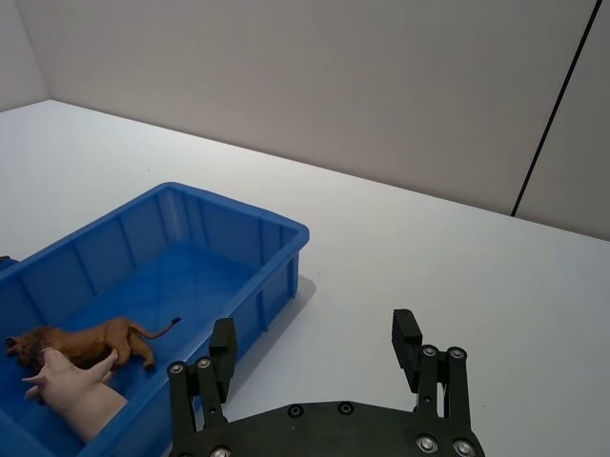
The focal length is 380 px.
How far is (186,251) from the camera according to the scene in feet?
1.345

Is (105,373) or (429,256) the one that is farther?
(429,256)

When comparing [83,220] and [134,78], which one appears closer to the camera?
[83,220]

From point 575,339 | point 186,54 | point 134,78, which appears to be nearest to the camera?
point 575,339

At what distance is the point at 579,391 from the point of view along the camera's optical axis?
0.290 metres

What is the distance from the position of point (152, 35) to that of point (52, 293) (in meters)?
0.477

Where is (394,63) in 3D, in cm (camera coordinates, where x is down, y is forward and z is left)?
(-20.4, 45.9, -11.1)

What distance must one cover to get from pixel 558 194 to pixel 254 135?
0.437 meters

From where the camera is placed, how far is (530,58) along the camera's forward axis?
1.278 feet

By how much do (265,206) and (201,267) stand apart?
13.7cm

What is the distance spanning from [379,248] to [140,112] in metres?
0.558

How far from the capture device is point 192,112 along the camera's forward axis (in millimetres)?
660

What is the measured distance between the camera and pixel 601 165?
40.8cm

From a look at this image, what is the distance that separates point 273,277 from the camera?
11.69 inches

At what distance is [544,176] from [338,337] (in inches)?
12.67

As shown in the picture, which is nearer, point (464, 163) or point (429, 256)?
point (429, 256)

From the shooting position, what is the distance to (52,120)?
0.720 m

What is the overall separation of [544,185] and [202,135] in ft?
1.751

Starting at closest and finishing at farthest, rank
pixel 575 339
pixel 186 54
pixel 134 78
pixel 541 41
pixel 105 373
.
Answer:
1. pixel 105 373
2. pixel 575 339
3. pixel 541 41
4. pixel 186 54
5. pixel 134 78

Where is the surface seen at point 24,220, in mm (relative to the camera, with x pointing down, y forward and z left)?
(-11, 464, 349)

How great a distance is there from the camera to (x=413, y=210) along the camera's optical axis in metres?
0.486

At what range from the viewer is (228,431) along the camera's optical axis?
107 mm

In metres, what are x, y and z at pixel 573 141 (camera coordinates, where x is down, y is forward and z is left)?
(-0.097, 0.409, -0.297)
